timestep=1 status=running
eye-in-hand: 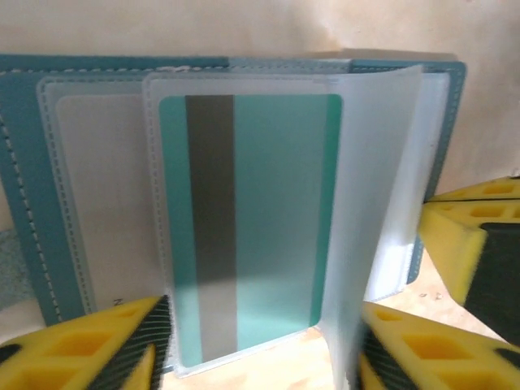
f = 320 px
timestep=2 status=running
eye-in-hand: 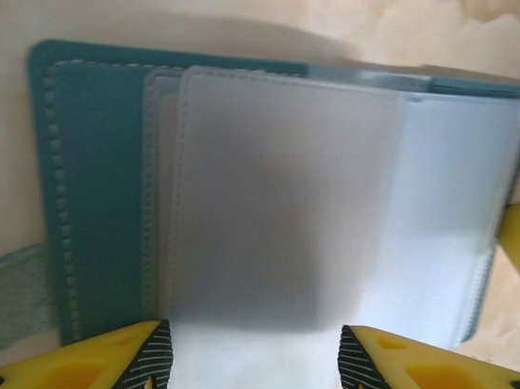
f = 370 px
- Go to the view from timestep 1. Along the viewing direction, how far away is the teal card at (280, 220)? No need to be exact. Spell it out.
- Eleven centimetres
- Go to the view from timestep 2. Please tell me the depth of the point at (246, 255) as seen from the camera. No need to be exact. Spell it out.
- Nine centimetres
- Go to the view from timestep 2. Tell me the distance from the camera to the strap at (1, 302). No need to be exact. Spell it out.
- Eight centimetres
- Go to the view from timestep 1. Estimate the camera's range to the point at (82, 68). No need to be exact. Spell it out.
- Eight centimetres
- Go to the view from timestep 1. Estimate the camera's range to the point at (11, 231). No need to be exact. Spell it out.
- Eight centimetres
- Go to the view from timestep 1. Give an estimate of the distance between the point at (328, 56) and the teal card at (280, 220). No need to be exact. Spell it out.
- Six centimetres
